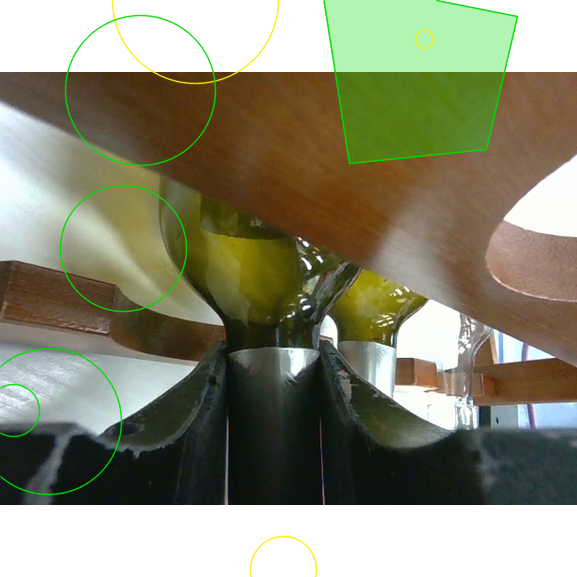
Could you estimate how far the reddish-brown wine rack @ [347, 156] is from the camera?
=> The reddish-brown wine rack @ [347, 156] has a depth from the camera of 4.1cm.
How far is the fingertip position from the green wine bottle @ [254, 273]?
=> Distance from the fingertips to the green wine bottle @ [254, 273]: 4.7cm.
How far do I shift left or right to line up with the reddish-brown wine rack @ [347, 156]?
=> The side offset from the fingertips to the reddish-brown wine rack @ [347, 156] works out to 0.8cm to the right.
